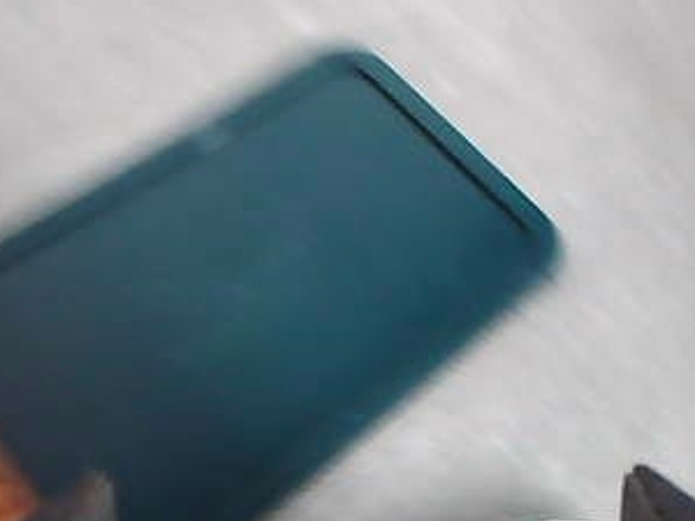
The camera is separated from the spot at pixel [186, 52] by 52.2cm.
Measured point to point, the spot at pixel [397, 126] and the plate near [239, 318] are 13.1cm apart.
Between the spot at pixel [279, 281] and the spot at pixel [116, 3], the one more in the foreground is the spot at pixel [279, 281].
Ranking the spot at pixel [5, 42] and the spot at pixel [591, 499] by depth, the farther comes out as the spot at pixel [5, 42].
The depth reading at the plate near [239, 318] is 44.7cm.
